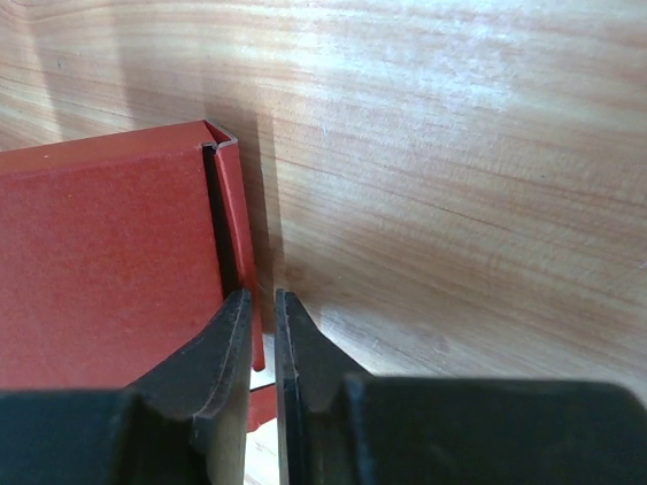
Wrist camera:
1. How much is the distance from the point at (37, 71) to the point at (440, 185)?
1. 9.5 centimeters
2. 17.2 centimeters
2.
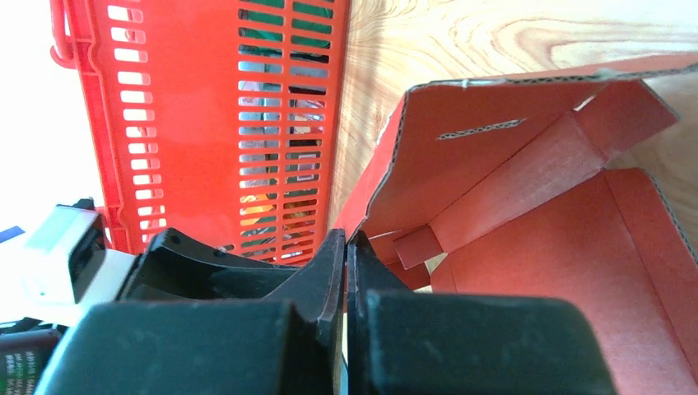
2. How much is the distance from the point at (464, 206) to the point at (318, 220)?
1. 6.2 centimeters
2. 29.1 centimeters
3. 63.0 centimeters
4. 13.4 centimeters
2.
